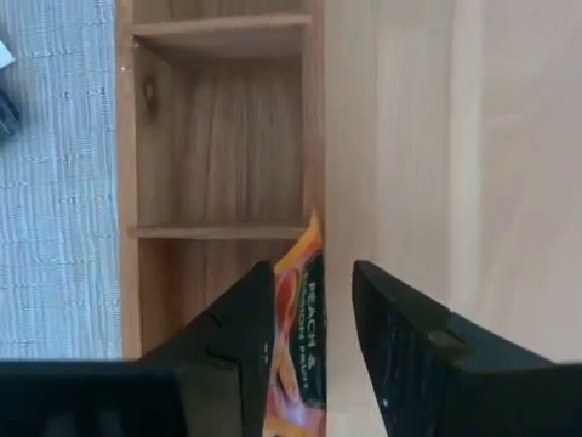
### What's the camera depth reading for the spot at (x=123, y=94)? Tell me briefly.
Looks like 145 mm.

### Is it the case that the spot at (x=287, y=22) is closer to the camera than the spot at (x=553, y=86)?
yes

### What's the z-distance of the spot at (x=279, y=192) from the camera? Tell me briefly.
Somewhere near 184 mm.

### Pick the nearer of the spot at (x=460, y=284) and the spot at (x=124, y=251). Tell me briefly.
The spot at (x=124, y=251), by the look of it.

